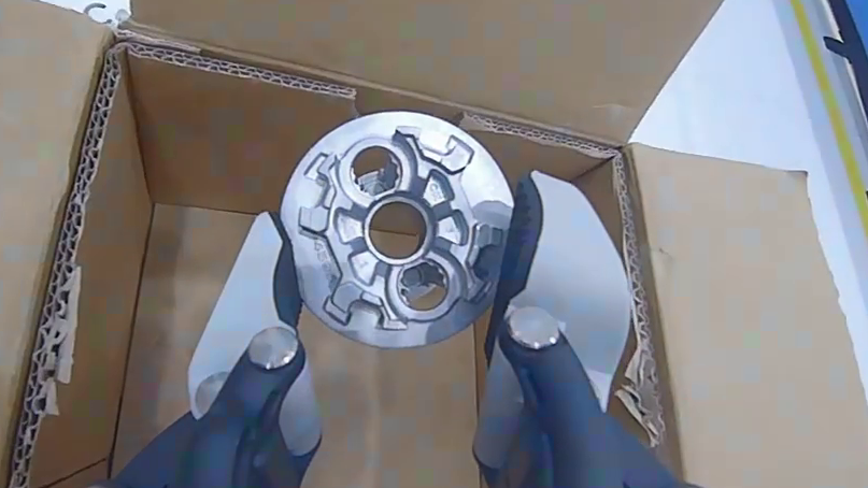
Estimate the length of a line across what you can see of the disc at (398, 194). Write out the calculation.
Real size ≈ 5.4 cm
Edge pixels: (368, 345), (416, 112)
Size in pixels = sqrt((416 - 368)^2 + (345 - 112)^2) = 238 px
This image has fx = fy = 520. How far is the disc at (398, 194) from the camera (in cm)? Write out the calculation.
Distance = focal length * real size / size in pixels = 520 * 5.4 / 238 = 11.8 cm
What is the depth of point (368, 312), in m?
0.114
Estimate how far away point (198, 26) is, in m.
0.188
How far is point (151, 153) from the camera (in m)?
0.258
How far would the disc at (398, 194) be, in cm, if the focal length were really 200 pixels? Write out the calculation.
Distance = focal length * real size / size in pixels = 200 * 5.4 / 238 = 4.5 cm
